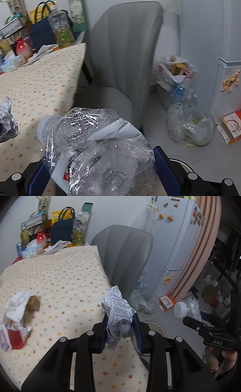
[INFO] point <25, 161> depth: 18 cm.
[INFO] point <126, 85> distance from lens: 72 cm.
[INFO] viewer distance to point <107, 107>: 68 cm.
